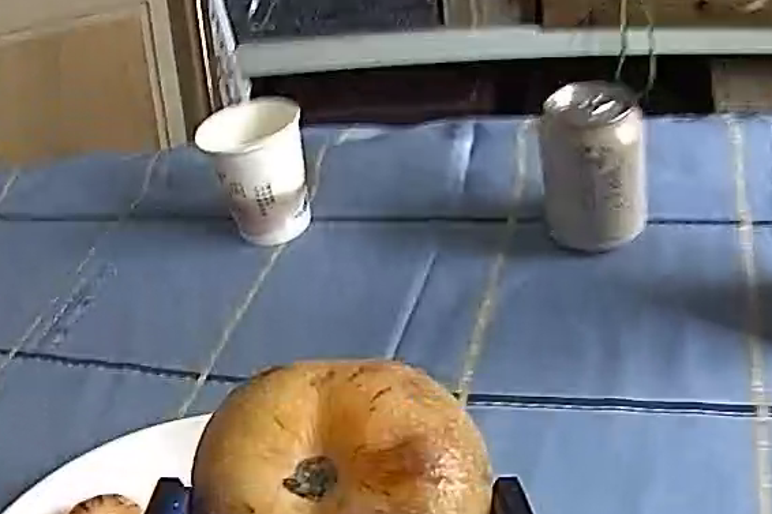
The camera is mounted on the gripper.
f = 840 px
The paper cup measures 59 millimetres across.
Checking the paper cup against the can at (591, 124), the one with less depth is the can.
The can at (591, 124) lies at a distance from the paper cup at (257, 156) of about 216 millimetres.
The width of the can at (591, 124) is 61 millimetres.
The longest measurement of the can at (591, 124) is around 105 millimetres.
